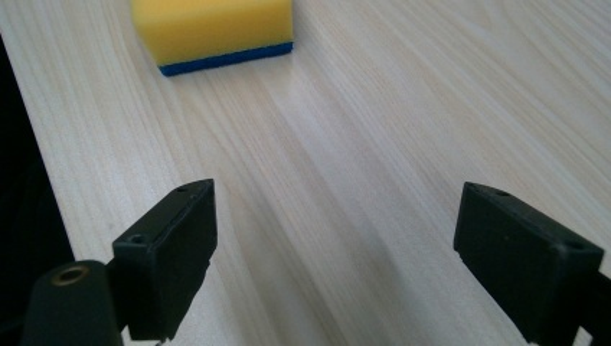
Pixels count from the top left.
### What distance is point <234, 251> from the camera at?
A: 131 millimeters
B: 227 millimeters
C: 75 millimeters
A

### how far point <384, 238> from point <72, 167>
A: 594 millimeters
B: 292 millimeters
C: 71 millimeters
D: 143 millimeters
D

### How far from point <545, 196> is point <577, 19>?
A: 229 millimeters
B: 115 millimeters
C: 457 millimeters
B

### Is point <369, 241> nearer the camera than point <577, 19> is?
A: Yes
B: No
A

